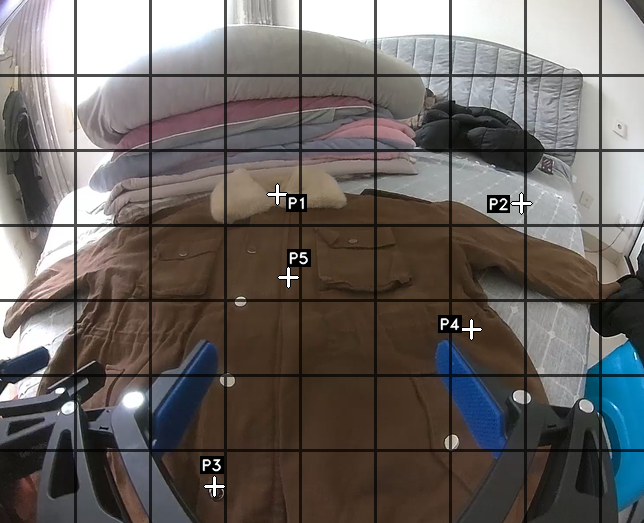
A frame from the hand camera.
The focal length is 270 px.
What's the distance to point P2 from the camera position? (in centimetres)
57.0 cm.
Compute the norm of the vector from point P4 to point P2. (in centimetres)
53.8 cm.
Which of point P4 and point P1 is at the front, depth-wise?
Point P4.
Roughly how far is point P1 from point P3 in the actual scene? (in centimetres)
48.8 cm.
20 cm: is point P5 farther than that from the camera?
Yes.
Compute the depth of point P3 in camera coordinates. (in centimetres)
13.7 cm.
